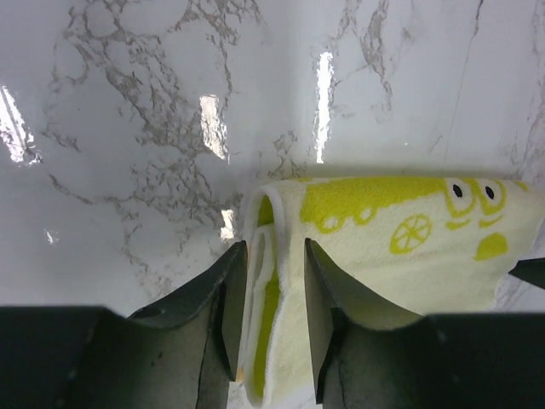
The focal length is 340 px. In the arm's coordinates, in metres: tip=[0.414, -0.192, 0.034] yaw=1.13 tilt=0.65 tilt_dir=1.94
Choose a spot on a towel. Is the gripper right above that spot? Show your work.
Towel: pixel (432, 243)
Going straight down, the gripper lands at: (269, 243)
Gap right in the image: about 0.116 m
Gap up in the image: about -0.032 m
Image right, in the arm's axes = (cos(yaw), sin(yaw)) = (cos(1.13), sin(1.13)) = (0.427, 0.904)
Image up, in the arm's axes = (-sin(yaw), cos(yaw)) = (-0.904, 0.427)
Move = gap right * image right + gap up * image up = 0.116 * (0.427, 0.904) + (-0.032) * (-0.904, 0.427) = (0.078, 0.091) m
Goal = tip + move = (0.414, -0.192) + (0.078, 0.091) = (0.492, -0.101) m
Length of the move = sqrt(0.078^2 + 0.091^2) = 0.120 m
Lined up (within 0.02 m)? 0.120 >= 0.02, so no
